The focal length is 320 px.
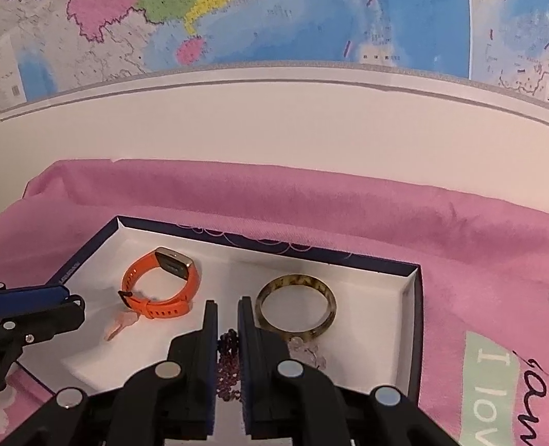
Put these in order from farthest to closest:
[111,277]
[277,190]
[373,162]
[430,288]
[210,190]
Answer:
1. [210,190]
2. [277,190]
3. [373,162]
4. [111,277]
5. [430,288]

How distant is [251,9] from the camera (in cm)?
25.0

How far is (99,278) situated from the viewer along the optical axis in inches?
10.64

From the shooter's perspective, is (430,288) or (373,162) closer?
(430,288)

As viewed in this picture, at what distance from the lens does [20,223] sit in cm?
36.7

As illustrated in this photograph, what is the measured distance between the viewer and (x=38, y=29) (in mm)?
306

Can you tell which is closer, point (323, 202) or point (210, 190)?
point (323, 202)

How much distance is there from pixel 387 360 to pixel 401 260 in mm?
79

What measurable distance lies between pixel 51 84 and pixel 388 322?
1.755 ft

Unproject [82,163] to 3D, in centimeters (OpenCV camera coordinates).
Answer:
(-29.4, -9.6, 41.7)

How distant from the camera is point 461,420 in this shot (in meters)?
0.151

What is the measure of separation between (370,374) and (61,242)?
0.360 meters

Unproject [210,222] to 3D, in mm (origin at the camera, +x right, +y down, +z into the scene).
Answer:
(-61, -1, 296)

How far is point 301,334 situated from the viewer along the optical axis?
0.211m

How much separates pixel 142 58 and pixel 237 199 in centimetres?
20.3

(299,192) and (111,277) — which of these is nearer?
(111,277)

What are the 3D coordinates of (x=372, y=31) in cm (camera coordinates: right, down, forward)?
(9.4, -16.8, 23.4)

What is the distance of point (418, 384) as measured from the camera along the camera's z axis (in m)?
0.153

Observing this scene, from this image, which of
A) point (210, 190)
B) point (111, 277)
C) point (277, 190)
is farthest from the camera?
point (210, 190)

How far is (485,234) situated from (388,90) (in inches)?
6.85

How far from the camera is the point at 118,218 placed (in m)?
0.307

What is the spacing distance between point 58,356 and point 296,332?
194 millimetres

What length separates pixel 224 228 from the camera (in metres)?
0.282
